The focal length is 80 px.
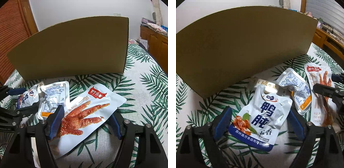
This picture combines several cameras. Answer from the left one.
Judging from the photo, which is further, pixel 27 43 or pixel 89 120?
pixel 27 43

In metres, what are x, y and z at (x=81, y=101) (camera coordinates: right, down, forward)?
(-0.004, 0.028, 0.127)

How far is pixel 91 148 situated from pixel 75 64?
0.157 metres

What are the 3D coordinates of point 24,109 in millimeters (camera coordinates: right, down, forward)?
(-108, 45, 108)

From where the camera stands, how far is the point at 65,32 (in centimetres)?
10.9

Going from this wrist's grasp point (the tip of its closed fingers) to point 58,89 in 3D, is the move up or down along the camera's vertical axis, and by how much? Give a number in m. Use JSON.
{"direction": "up", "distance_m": 0.029}

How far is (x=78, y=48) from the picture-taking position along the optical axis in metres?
0.133

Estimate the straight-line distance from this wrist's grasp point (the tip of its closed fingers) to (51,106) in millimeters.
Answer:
61

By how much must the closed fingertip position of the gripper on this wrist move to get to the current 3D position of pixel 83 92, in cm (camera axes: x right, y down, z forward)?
(-0.2, -2.4, 1.5)

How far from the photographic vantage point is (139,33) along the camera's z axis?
1.341 meters

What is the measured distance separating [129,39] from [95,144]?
1314 mm

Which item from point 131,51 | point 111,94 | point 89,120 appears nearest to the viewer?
point 89,120

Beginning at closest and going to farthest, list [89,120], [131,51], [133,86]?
1. [89,120]
2. [133,86]
3. [131,51]

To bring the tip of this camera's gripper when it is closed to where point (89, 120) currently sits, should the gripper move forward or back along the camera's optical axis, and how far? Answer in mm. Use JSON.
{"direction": "back", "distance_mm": 33}

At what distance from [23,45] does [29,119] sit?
0.160 metres

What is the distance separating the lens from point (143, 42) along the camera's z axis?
121.0cm

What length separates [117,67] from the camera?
0.522 ft

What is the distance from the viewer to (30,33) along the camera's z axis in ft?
2.484

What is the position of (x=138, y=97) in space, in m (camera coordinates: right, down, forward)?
(0.101, 0.025, 0.121)

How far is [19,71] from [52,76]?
12.7 cm

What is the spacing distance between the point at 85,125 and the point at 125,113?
67mm

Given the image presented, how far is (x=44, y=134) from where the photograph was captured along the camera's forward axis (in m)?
0.054

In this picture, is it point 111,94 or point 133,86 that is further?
point 133,86

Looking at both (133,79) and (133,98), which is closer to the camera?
(133,98)

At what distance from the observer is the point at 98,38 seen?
0.379ft

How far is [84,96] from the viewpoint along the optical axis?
0.442 ft

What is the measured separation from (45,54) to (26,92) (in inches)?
3.77
